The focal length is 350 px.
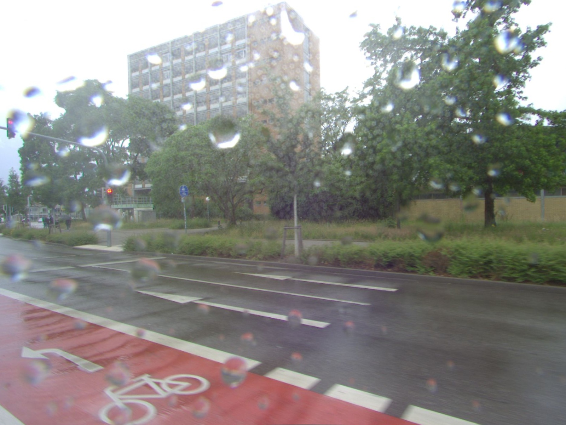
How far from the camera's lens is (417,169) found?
14430 mm

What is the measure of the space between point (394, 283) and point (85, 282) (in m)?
7.68

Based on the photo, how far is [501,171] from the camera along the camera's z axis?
1599cm

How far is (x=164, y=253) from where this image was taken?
48.9 ft

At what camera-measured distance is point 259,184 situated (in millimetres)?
23909

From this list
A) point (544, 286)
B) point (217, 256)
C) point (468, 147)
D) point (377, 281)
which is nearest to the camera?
point (544, 286)

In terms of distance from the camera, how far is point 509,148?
15.0 metres

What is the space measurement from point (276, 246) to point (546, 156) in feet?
41.1

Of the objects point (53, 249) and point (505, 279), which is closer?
point (505, 279)

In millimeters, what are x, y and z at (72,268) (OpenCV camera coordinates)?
(-6633, 1696, 11420)

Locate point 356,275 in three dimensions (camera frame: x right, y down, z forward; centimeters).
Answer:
(203, 166, 942)

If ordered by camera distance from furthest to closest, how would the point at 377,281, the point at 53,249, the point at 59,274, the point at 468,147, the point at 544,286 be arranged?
the point at 53,249
the point at 468,147
the point at 59,274
the point at 377,281
the point at 544,286

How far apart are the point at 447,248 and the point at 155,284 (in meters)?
7.48

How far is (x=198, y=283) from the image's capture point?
8435 mm

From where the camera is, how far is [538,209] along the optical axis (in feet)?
77.4

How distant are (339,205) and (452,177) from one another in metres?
14.2

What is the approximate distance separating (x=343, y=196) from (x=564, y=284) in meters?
18.1

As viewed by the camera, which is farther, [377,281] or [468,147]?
[468,147]

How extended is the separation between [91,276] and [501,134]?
17.2 meters

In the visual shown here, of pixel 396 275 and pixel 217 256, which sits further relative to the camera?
pixel 217 256

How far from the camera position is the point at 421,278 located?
27.7 feet

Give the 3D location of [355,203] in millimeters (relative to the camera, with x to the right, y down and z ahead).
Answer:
(6149, -711, 29118)

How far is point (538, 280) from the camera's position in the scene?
7.21 meters
